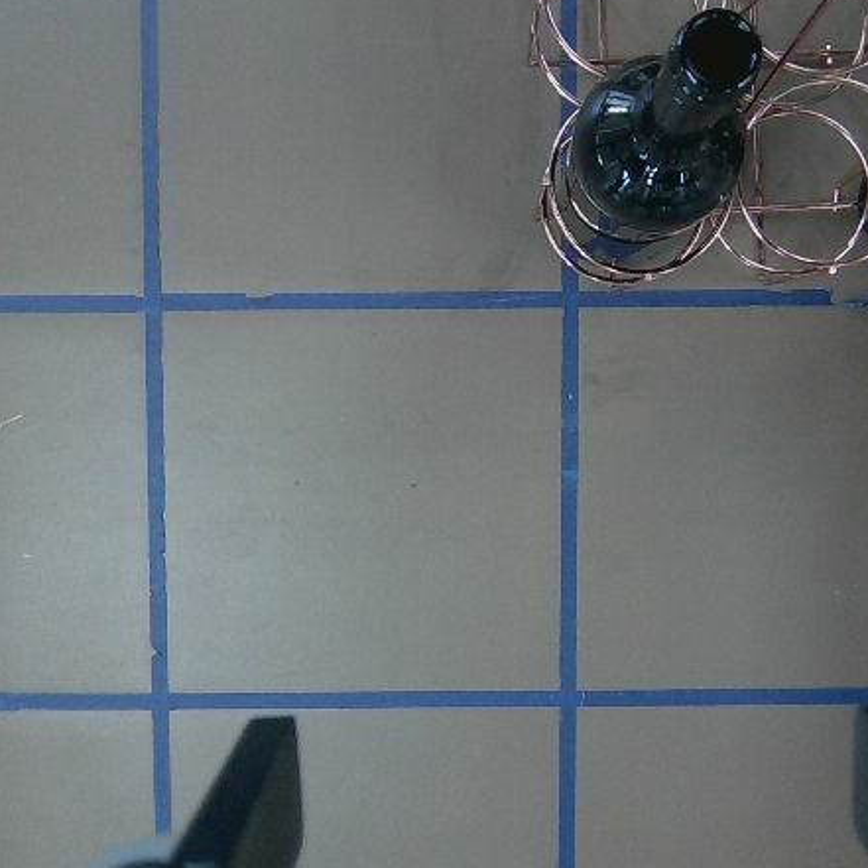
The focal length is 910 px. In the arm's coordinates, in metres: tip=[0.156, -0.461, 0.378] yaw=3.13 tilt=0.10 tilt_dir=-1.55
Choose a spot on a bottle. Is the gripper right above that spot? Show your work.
Bottle: pixel (658, 130)
Spot straight below the gripper: (527, 495)
Offset right in the picture ≈ 0.048 m
Offset up in the picture ≈ 0.158 m
Picture right, in the arm's axes = (cos(yaw), sin(yaw)) = (cos(3.13), sin(3.13)) = (-1.000, 0.012)
Picture up, in the arm's axes = (-sin(yaw), cos(yaw)) = (-0.012, -1.000)
Move = offset right * picture right + offset up * picture up = 0.048 * (-1.000, 0.012) + 0.158 * (-0.012, -1.000) = (-0.050, -0.157) m
Goal = tip + move = (0.156, -0.461) + (-0.050, -0.157) = (0.106, -0.618) m
Distance to move = sqrt((-0.050)^2 + (-0.157)^2) = 0.165 m
Lined up (within 0.02 m)? 0.165 >= 0.02, so no
